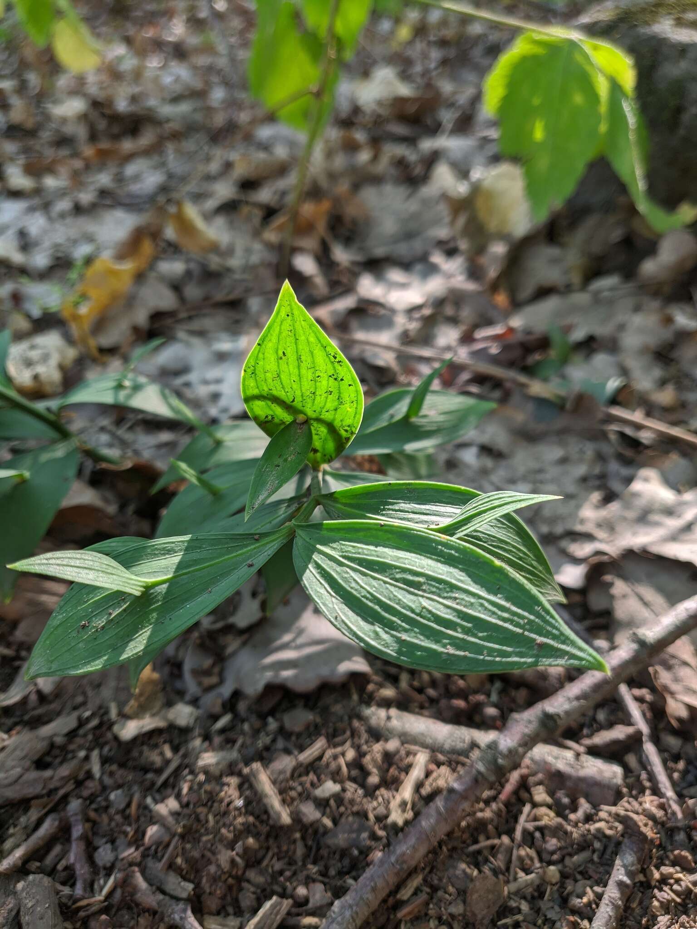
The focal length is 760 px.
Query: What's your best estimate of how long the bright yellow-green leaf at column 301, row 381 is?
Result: Estimated 0.055 m.
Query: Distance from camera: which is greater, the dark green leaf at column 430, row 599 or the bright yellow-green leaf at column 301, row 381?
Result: Farther: the bright yellow-green leaf
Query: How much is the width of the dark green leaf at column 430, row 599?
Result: Roughly 0.036 m.
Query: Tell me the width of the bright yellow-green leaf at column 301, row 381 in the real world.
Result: The bright yellow-green leaf at column 301, row 381: about 0.034 m.
